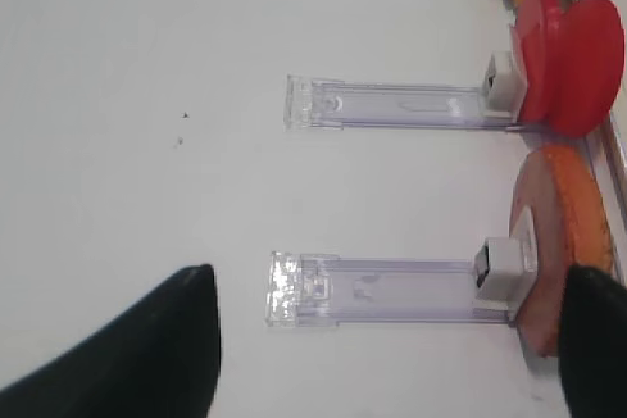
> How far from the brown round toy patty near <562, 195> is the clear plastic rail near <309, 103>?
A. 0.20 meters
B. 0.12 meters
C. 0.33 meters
A. 0.20 meters
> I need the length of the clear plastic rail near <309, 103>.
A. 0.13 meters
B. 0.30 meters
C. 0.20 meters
A. 0.13 meters
